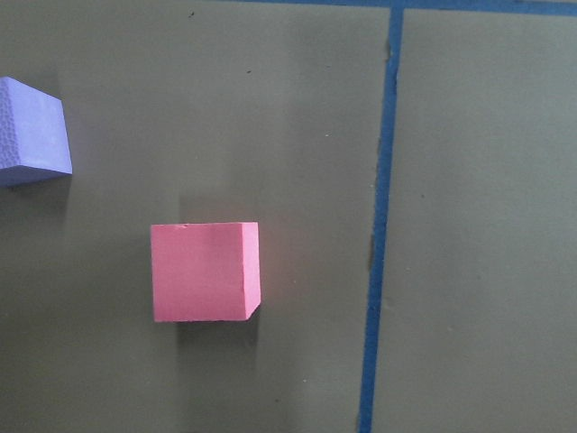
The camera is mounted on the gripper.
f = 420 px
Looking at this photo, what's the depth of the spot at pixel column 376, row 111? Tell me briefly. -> It's about 32 cm away.
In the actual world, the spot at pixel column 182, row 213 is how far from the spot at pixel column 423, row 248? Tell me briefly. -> I get 19 cm.
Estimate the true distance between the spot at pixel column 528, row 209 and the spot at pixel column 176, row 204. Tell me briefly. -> Around 27 cm.
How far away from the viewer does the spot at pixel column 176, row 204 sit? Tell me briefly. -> Depth: 33 cm.
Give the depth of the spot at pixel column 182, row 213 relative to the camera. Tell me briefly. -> Close to 33 cm.
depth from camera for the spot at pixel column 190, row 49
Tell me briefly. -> It's 33 cm away.
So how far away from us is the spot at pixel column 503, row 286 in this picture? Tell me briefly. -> It's 31 cm away.
